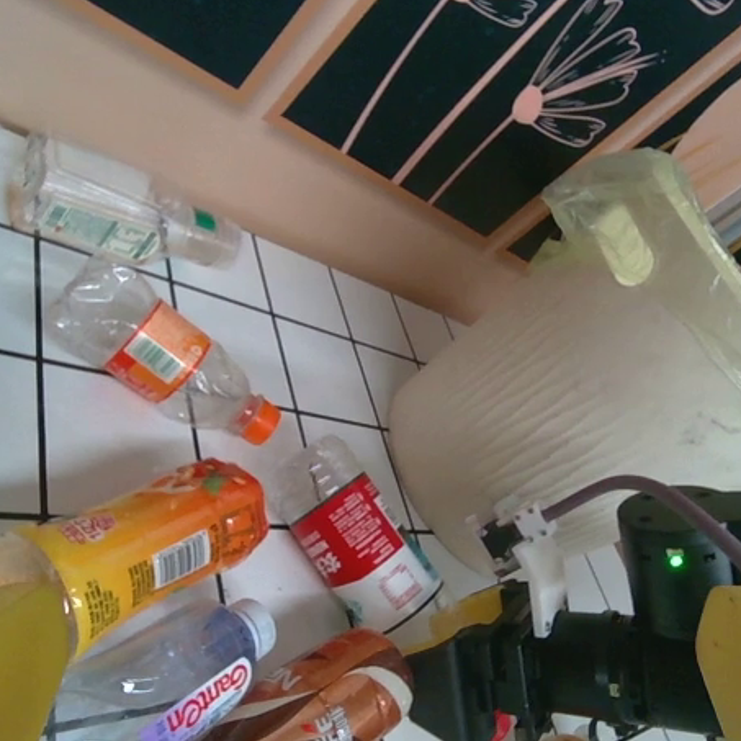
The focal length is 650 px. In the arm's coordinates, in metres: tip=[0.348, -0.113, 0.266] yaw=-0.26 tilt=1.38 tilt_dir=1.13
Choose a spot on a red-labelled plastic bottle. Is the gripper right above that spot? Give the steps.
Red-labelled plastic bottle: at (362, 543)
Going straight down, the gripper lands: below the picture
Gap right in the picture ≈ 0.168 m
Gap up in the picture ≈ 0.193 m
Picture right, in the arm's axes = (cos(yaw), sin(yaw)) = (cos(-0.26), sin(-0.26)) = (0.966, -0.257)
Picture up, in the arm's axes = (-sin(yaw), cos(yaw)) = (0.257, 0.966)
Move = gap right * picture right + gap up * picture up = 0.168 * (0.966, -0.257) + 0.193 * (0.257, 0.966) = (0.212, 0.143) m
Target = tip + move = (0.348, -0.113) + (0.212, 0.143) = (0.560, 0.030) m
Distance to move = sqrt(0.212^2 + 0.143^2) = 0.256 m
Lined up (within 0.02 m)? 0.256 >= 0.02, so no
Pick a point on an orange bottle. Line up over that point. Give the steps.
Orange bottle: at (149, 543)
Going straight down, the gripper lands: below the picture
Gap right in the picture ≈ 0.034 m
Gap up in the picture ≈ 0.127 m
Picture right, in the arm's axes = (cos(yaw), sin(yaw)) = (cos(-0.26), sin(-0.26)) = (0.966, -0.257)
Picture up, in the arm's axes = (-sin(yaw), cos(yaw)) = (0.257, 0.966)
Move = gap right * picture right + gap up * picture up = 0.034 * (0.966, -0.257) + 0.127 * (0.257, 0.966) = (0.065, 0.114) m
Target = tip + move = (0.348, -0.113) + (0.065, 0.114) = (0.413, 0.001) m
Distance to move = sqrt(0.065^2 + 0.114^2) = 0.131 m
Already lined up (within 0.02 m)? 0.131 >= 0.02, so no
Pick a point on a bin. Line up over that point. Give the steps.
Bin: at (589, 396)
Going straight down, the gripper lands: below the picture
Gap right in the picture ≈ 0.260 m
Gap up in the picture ≈ 0.291 m
Picture right, in the arm's axes = (cos(yaw), sin(yaw)) = (cos(-0.26), sin(-0.26)) = (0.966, -0.257)
Picture up, in the arm's axes = (-sin(yaw), cos(yaw)) = (0.257, 0.966)
Move = gap right * picture right + gap up * picture up = 0.260 * (0.966, -0.257) + 0.291 * (0.257, 0.966) = (0.326, 0.214) m
Target = tip + move = (0.348, -0.113) + (0.326, 0.214) = (0.674, 0.101) m
Distance to move = sqrt(0.326^2 + 0.214^2) = 0.390 m
Already lined up (within 0.02 m)? 0.390 >= 0.02, so no
